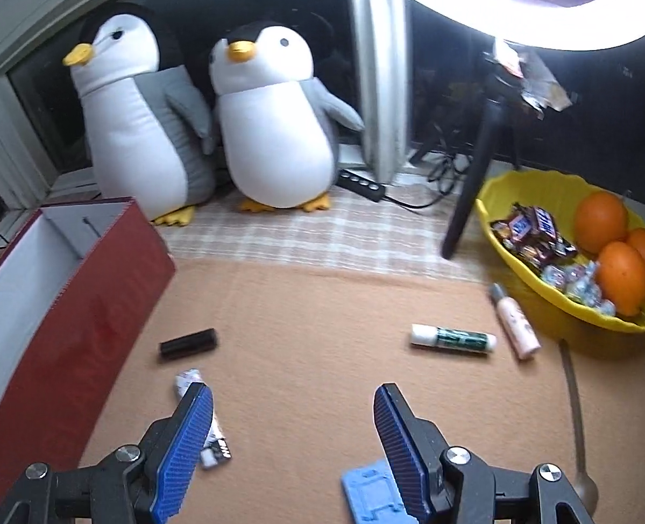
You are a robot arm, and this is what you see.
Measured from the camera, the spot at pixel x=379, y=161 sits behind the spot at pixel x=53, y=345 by 0.208 m.
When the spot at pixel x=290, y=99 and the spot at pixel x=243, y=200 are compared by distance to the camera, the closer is the spot at pixel x=290, y=99.
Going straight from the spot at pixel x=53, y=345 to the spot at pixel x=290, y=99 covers 0.297 m.
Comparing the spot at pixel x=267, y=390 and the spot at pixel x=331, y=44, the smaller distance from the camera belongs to the spot at pixel x=267, y=390.
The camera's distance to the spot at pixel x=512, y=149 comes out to 0.358 m.
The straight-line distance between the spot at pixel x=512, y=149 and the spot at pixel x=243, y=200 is 0.352 m.
